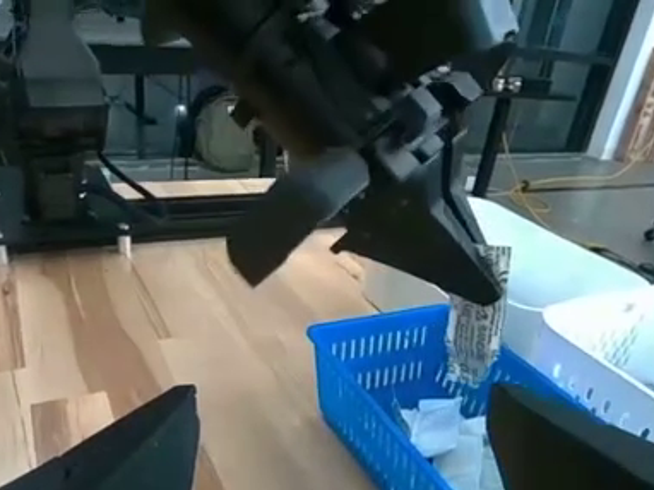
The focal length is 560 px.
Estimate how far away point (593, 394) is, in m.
0.291
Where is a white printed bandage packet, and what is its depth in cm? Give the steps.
Position in the image: (473, 333)
Endpoints: (451, 311), (503, 317)
Apparent size = sqrt((503 - 451)^2 + (317 - 311)^2) = 52 px
Actual size: about 2.4 cm
Distance from the camera = focal length * actual size / apparent size = 560 * 2.4 / 52 = 25.8 cm
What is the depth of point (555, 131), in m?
4.672
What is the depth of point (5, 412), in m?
0.325
